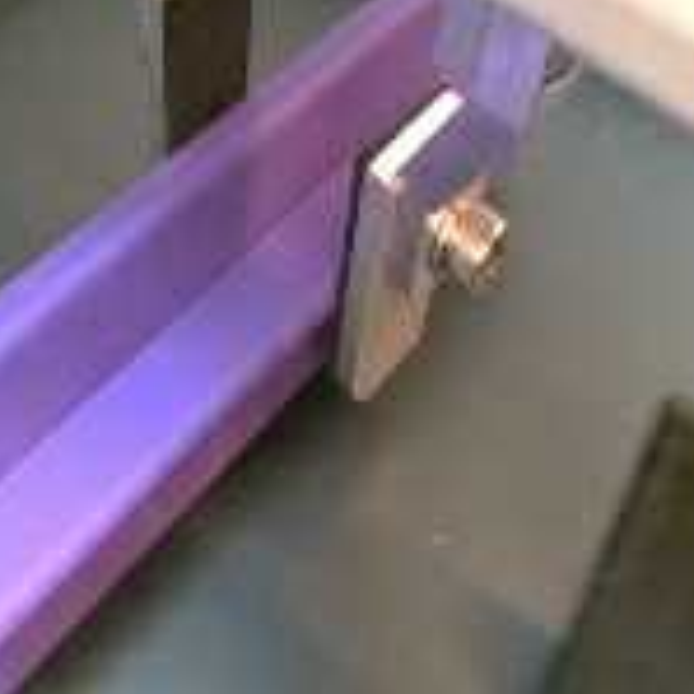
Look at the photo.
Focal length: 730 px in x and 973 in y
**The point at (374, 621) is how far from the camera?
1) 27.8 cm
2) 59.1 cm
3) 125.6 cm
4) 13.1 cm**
4)

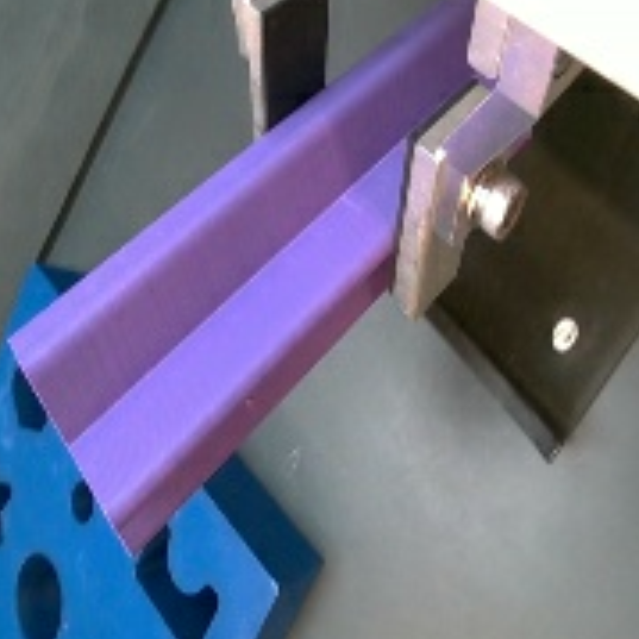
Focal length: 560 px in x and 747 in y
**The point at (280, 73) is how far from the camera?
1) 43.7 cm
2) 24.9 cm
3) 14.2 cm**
3)

